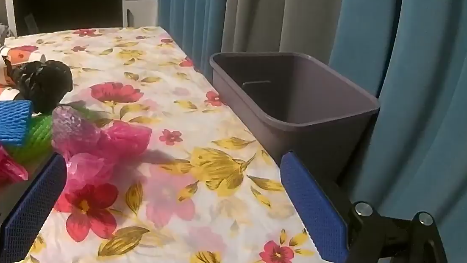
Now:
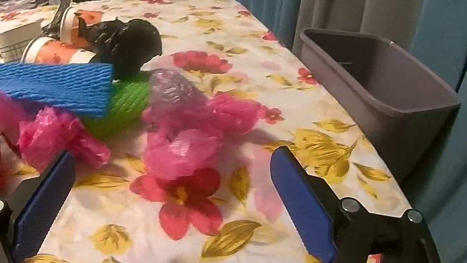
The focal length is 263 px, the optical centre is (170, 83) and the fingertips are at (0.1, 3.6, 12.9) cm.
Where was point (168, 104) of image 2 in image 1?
[63, 134]
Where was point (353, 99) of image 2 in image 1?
[252, 117]
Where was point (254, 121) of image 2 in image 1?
[146, 144]
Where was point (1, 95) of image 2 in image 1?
out of view
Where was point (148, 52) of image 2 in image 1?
[62, 89]
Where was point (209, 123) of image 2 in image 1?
[103, 147]
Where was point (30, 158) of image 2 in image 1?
out of view
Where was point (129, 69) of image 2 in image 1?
[47, 104]
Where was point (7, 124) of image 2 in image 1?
out of view
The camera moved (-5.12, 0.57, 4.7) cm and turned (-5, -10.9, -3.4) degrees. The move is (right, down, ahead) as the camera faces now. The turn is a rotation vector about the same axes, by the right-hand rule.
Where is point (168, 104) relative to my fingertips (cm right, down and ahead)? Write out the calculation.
Match in image 1: (63, 134)
Lens distortion: too large to triangulate
Depth ≈ 18.7 cm
Right of the camera = (x - centre x) · depth / focal length = (168 - 170) · 18.7 / 263 = -0.1 cm
Down from the camera = (y - centre y) · depth / focal length = (104 - 83) · 18.7 / 263 = 1.5 cm
Offset = (right, down, depth) - fingertips = (-0.1, 1.5, 18.7) - (0.1, 3.6, 12.9) = (-0.2, -2.1, 5.8) cm
Between the fingers? no
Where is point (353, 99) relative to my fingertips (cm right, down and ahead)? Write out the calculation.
Match in image 1: (252, 117)
Lens distortion: too large to triangulate
Depth ≈ 24.8 cm
Right of the camera ≈ 21.0 cm
Down from the camera ≈ 1.8 cm
Offset = (right, down, depth) - fingertips = (21.0, 1.8, 24.8) - (0.1, 3.6, 12.9) = (20.9, -1.8, 11.9) cm
Between the fingers? no
